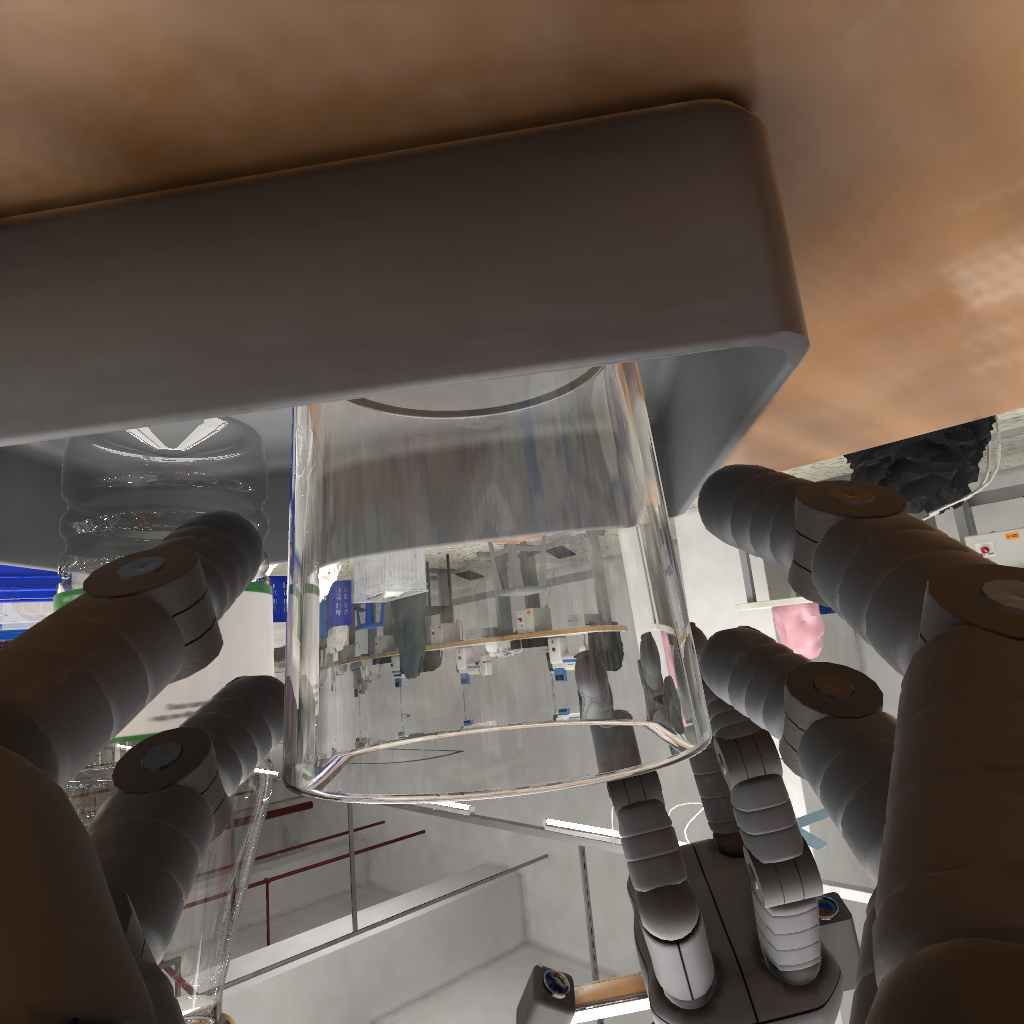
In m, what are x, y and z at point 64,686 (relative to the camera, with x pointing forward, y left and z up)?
(0.078, 0.053, -0.021)

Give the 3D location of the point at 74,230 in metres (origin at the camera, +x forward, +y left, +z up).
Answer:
(0.102, 0.068, 0.044)

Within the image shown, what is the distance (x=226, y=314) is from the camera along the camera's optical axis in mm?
96

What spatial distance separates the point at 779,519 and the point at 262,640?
0.463 ft

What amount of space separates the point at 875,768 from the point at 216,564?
0.359 feet

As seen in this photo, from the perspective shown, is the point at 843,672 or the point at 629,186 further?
the point at 843,672

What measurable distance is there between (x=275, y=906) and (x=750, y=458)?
1036.5cm

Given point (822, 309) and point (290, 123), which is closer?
point (290, 123)

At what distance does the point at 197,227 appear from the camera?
3.93 inches

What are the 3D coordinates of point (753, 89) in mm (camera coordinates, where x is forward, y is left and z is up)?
(97, -35, 62)

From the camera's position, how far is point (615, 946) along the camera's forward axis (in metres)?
6.337

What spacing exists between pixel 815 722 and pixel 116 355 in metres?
0.127

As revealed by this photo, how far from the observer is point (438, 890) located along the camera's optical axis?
23.121 ft

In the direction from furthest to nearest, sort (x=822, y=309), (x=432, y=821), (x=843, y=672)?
(x=432, y=821), (x=822, y=309), (x=843, y=672)

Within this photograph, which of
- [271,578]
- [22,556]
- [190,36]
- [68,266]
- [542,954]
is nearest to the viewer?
[190,36]

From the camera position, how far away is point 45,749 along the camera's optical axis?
0.242ft

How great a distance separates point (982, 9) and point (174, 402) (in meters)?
0.122

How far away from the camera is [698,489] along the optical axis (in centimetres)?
17.8

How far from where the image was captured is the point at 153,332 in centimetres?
9.7

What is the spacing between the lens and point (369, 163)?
99 millimetres

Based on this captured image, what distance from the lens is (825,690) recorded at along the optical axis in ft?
0.385

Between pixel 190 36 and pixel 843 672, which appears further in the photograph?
pixel 843 672

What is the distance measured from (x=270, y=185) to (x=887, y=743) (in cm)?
12.9
